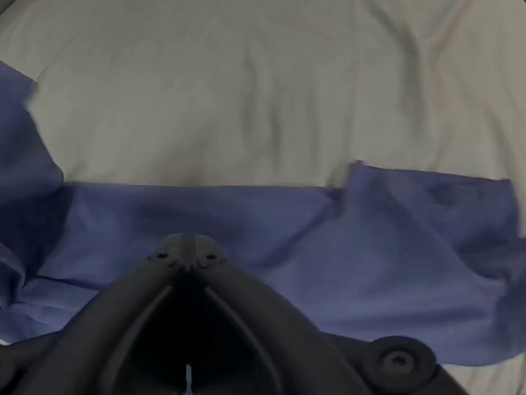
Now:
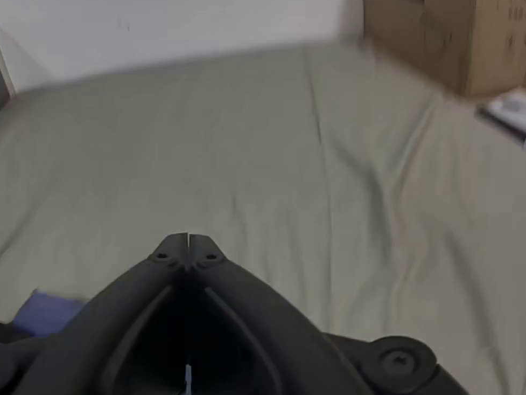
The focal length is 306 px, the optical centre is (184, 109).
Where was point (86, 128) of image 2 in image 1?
out of view
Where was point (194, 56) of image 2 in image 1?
out of view
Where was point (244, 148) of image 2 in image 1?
[265, 0]
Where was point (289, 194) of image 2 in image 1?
[311, 46]
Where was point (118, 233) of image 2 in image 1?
[122, 88]
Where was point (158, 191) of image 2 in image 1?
[167, 45]
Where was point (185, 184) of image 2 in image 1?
[197, 36]
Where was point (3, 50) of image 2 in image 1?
out of view
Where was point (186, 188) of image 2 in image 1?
[197, 40]
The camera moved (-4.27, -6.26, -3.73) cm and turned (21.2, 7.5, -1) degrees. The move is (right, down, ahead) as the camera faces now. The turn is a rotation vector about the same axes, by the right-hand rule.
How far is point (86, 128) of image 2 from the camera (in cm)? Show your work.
Match in image 1: out of view, so can't triangulate
Depth by eye: about 77.2 cm
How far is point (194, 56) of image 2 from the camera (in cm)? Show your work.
Match in image 1: out of view, so can't triangulate
Depth by eye: about 115.4 cm
